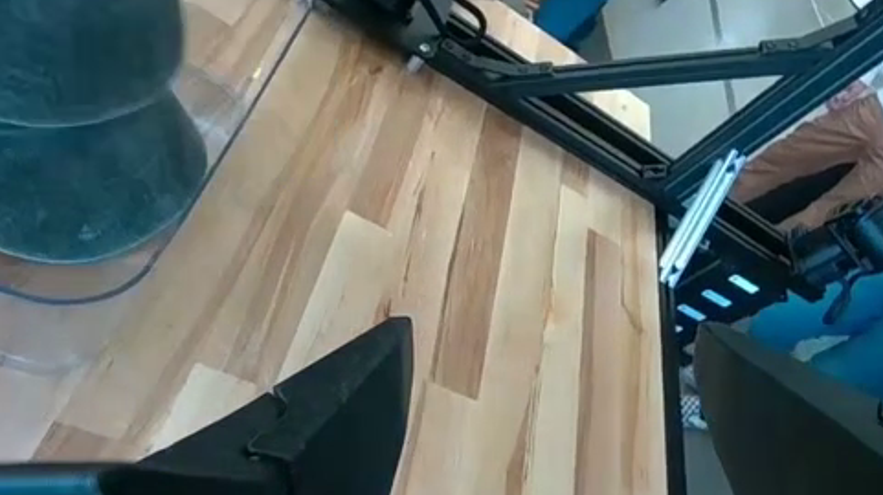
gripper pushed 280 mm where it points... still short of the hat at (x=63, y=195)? No
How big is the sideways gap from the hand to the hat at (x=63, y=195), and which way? Left 226 mm
